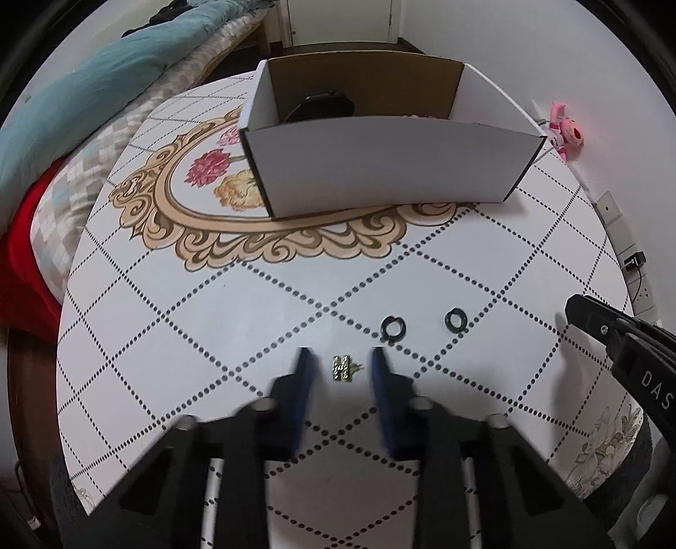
<question>Width of the small gold earring at 343,368 greater than 3 cm? Return a boolean.</question>
<answer>False</answer>
<question>Next: the gold floral medallion at 203,228 or the white cardboard box at 380,169, which is closer to the camera? Use a full sentence.</question>
<answer>Looking at the gold floral medallion at 203,228 and the white cardboard box at 380,169, the camera sits closer to the white cardboard box.</answer>
<question>what is distance of the small gold earring at 343,368 to the camera
Round it. Use a full sentence.</question>
<answer>The depth of the small gold earring at 343,368 is 13 cm.</answer>
<question>Between the small gold earring at 343,368 and the gold floral medallion at 203,228, what's the distance? Round it. Use a full sentence.</question>
<answer>Measured point to point, the small gold earring at 343,368 and the gold floral medallion at 203,228 are 13 cm apart.</answer>
